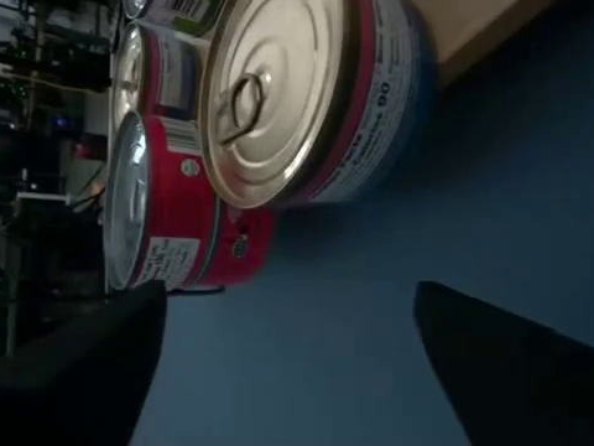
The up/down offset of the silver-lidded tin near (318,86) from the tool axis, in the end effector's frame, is 53 mm up.
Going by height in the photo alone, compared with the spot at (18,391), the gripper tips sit higher.
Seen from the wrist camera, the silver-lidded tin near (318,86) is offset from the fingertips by 6 mm right.
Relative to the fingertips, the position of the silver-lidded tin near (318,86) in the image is higher.
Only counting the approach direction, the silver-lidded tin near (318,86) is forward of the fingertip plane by 19 mm.
